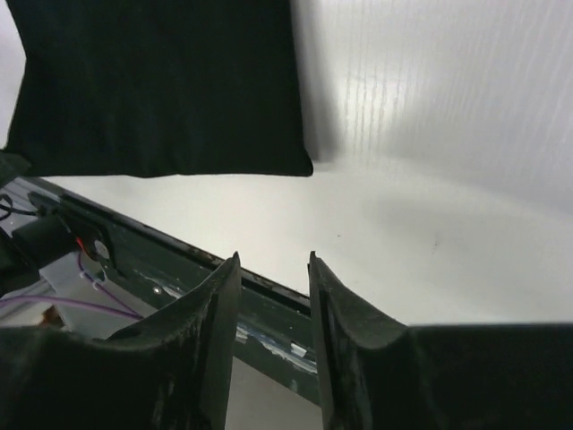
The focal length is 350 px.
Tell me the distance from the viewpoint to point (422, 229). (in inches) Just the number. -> 7.6
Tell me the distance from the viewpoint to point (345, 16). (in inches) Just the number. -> 6.3
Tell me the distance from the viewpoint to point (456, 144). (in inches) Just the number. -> 6.4
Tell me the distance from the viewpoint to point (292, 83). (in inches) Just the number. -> 7.3
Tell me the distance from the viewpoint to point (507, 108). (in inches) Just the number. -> 5.7
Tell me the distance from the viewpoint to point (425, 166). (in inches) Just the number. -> 6.9
